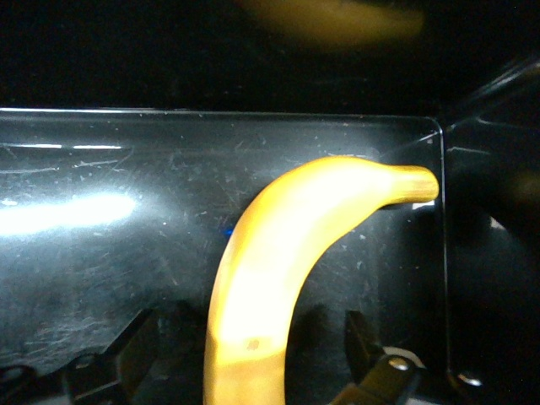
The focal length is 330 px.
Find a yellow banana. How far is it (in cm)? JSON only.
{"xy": [319, 200], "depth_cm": 13.8}
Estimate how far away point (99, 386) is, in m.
0.089
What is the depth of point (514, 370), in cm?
13.9
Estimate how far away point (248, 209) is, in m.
0.147
